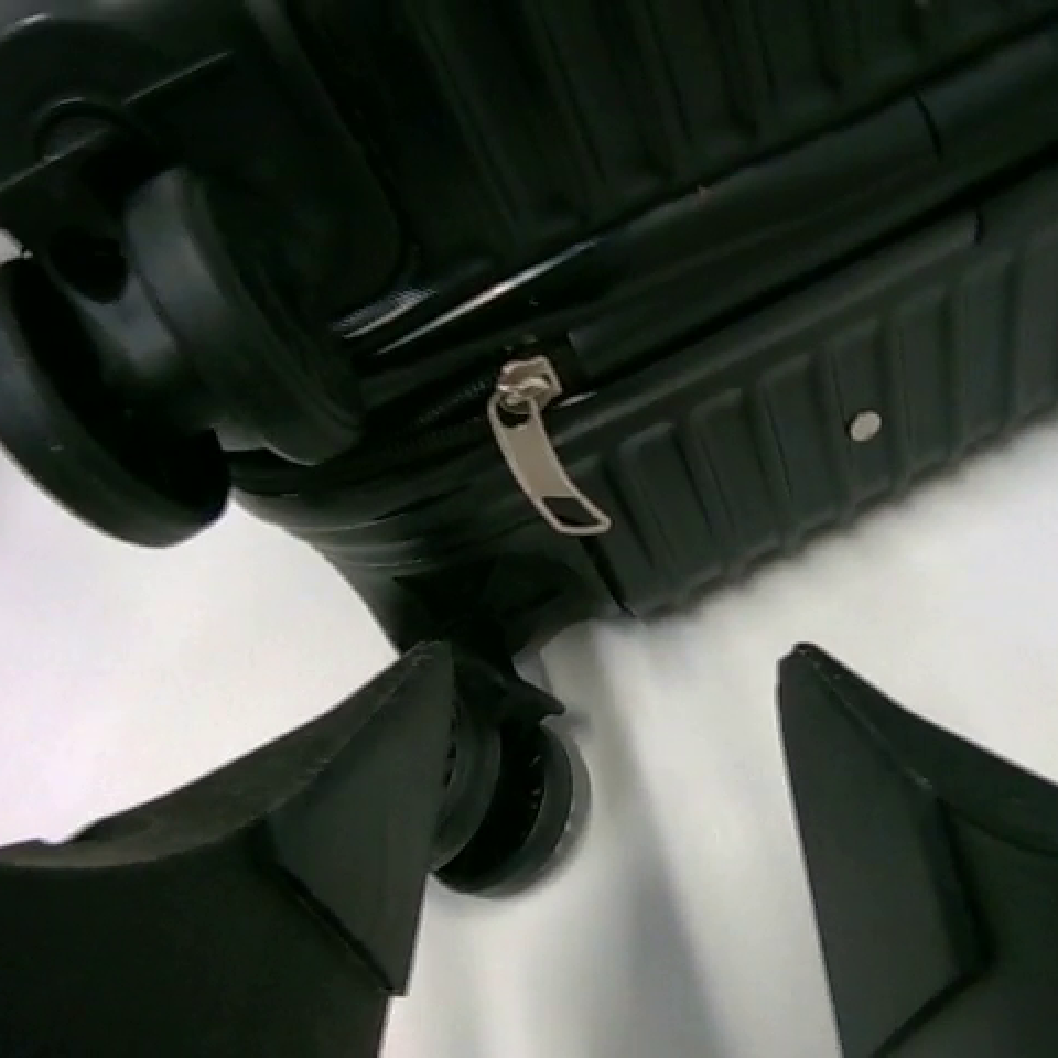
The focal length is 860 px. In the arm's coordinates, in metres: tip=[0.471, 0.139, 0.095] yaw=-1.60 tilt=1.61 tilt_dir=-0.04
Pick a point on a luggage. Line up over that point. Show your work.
Luggage: at (558, 307)
Going straight down, the gripper lands at: (732, 901)
Error right in the picture ~ 0.000 m
Error up in the picture ~ 0.067 m
Picture right, in the arm's axes = (cos(yaw), sin(yaw)) = (cos(-1.60), sin(-1.60)) = (-0.029, -1.000)
Picture up, in the arm's axes = (-sin(yaw), cos(yaw)) = (1.000, -0.029)
Move = error right * picture right + error up * picture up = 0.000 * (-0.029, -1.000) + 0.067 * (1.000, -0.029) = (0.067, -0.002) m
Target = tip + move = (0.471, 0.139) + (0.067, -0.002) = (0.538, 0.137) m
Length of the move = sqrt(0.067**2 + (-0.002)**2) = 0.067 m
Lined up already (within 0.02 m)? 0.067 >= 0.02, so no
